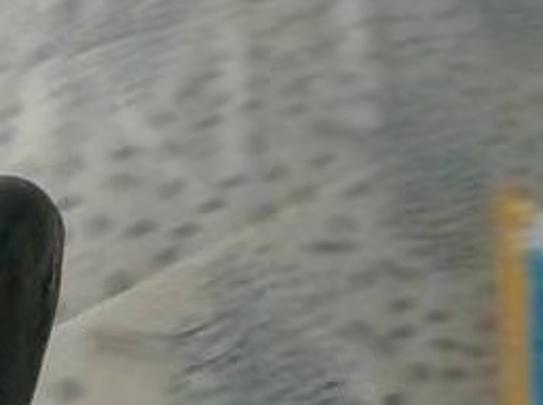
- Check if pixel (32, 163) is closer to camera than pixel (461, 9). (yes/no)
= yes
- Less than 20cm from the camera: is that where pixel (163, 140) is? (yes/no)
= no
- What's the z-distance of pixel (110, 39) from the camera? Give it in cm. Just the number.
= 35.5
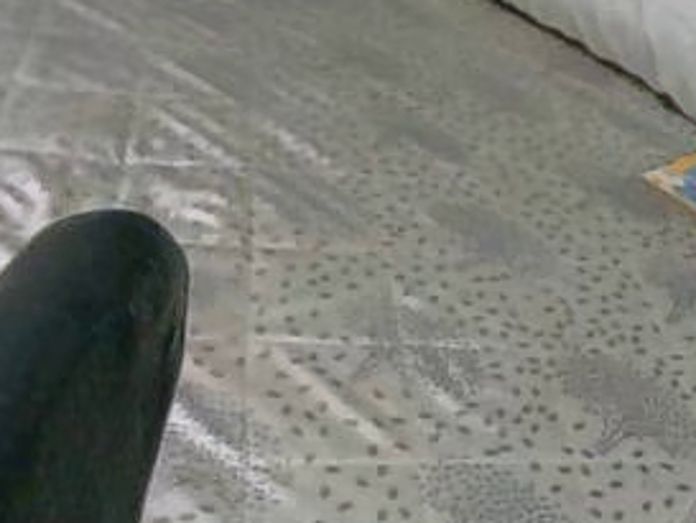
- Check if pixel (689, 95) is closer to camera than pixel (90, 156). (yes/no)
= no
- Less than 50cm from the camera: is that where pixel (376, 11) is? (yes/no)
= no
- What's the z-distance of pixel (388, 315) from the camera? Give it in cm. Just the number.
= 70.1
